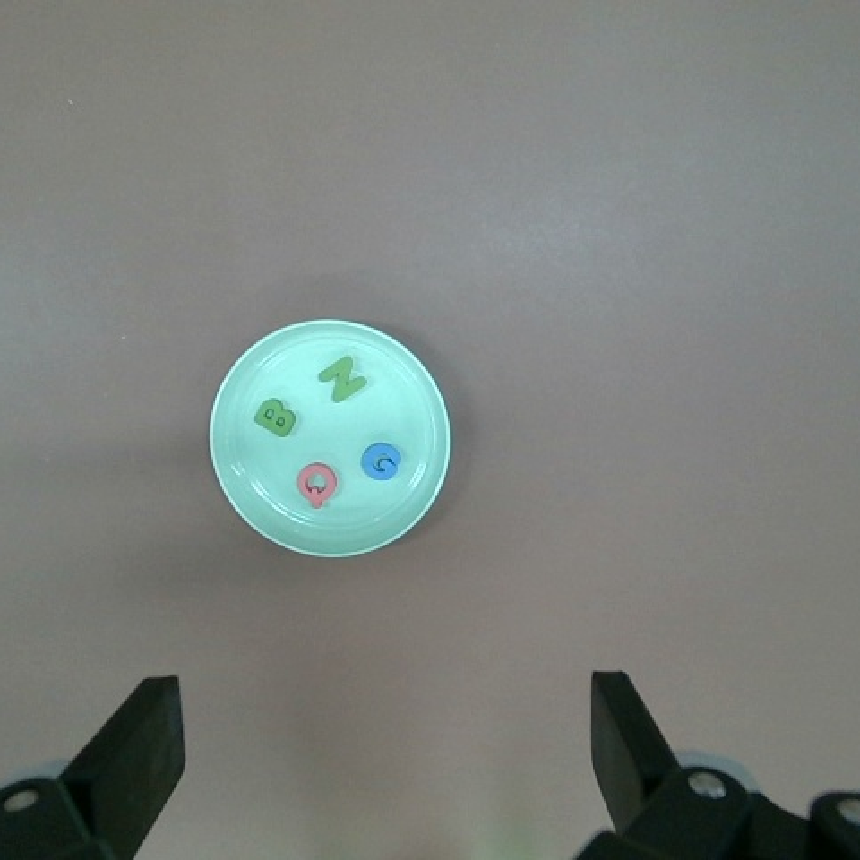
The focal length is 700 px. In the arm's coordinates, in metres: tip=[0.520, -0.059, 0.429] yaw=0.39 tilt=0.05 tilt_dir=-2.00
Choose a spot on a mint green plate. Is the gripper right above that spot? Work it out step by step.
Mint green plate: at (330, 438)
Where the gripper would land: (433, 429)
Gap right in the picture ≈ -0.088 m
Gap up in the picture ≈ -0.008 m
Picture right, in the arm's axes = (cos(yaw), sin(yaw)) = (cos(0.39), sin(0.39)) = (0.925, 0.380)
Picture up, in the arm's axes = (-sin(yaw), cos(yaw)) = (-0.380, 0.925)
Move = gap right · picture right + gap up · picture up = -0.088 · (0.925, 0.380) + (-0.008) · (-0.380, 0.925) = (-0.078, -0.041) m
New position = tip + move = (0.520, -0.059) + (-0.078, -0.041) = (0.442, -0.100) m
Length of the move = √((-0.078)² + (-0.041)²) = 0.088 m
Lined up (within 0.02 m)? 0.088 ≥ 0.02, so no
